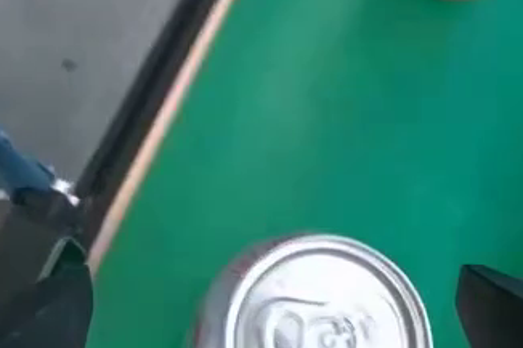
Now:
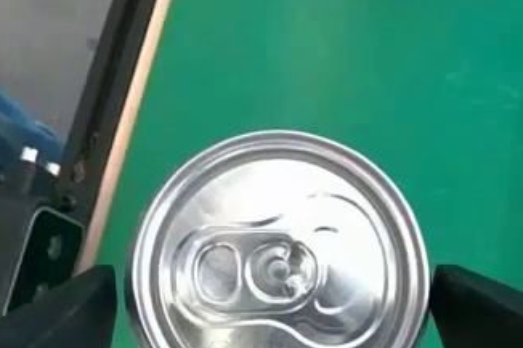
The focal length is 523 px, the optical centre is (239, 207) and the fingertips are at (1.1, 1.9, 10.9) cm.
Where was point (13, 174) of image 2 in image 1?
[45, 201]
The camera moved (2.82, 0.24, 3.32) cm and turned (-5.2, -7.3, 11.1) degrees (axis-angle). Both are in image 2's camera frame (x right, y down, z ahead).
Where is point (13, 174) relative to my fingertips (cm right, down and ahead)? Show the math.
In image 1: (45, 201)
Lens distortion: small
Without the rotation = (45, 201) rotated by (5.2, 7.3, -11.1) degrees = (115, 185)
Disparity in x = 115 - 13 = 102 px
Pixels from centre = 115 - 239 = -124 px
Depth = (focal length * move right - pixels from centre * move ahead) / disparity = (523 * 2.82 - (-124) * 3.32) / 102 = (1474.86 - (-411.68)) / 102 = 1886.54 / 102 = 18.5 cm
Right of the camera = (x - centre x) * depth / focal length = (13 - 239) * 18.5 / 523 = -8.0 cm
Down from the camera = (y - centre y) * depth / focal length = (174 - 207) * 18.5 / 523 = -1.2 cm
Offset = (right, down, depth) - fingertips = (-8.0, -1.2, 18.5) - (1.1, 1.9, 10.9) = (-9.1, -3.1, 7.6) cm
Between the fingers? no
